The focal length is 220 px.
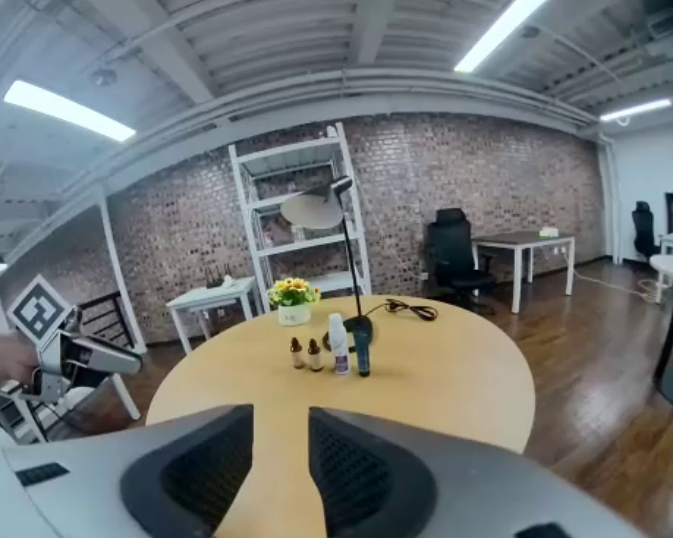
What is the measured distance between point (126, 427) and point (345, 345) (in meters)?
1.984

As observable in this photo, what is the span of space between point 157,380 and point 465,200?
13.650 ft

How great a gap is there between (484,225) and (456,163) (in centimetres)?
84.4

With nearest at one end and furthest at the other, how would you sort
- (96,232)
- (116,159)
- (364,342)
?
(364,342) → (116,159) → (96,232)

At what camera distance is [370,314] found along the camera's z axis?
829mm

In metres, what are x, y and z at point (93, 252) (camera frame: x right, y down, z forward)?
(-3.590, -0.378, 2.105)

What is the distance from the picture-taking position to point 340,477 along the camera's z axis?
0.074m

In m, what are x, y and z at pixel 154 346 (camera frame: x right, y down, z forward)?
(-2.654, 1.122, 2.433)

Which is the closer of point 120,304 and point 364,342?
point 364,342

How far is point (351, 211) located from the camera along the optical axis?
251.7 centimetres

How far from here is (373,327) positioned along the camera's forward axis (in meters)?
0.714

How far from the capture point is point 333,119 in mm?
2412

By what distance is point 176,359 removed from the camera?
205.6 cm

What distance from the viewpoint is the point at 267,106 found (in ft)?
6.652

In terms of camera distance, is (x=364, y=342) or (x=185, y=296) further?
(x=185, y=296)

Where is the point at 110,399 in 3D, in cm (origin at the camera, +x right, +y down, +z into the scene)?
(-219.1, 127.9, 123.6)

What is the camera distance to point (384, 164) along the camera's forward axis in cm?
254.8

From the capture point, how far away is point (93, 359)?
157 millimetres

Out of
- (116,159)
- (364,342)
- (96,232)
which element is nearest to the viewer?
(364,342)

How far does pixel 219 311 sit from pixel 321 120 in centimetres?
263.3

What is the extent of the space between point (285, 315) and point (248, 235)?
4.072 ft

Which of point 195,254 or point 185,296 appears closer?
point 185,296

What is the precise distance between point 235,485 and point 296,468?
0.841ft
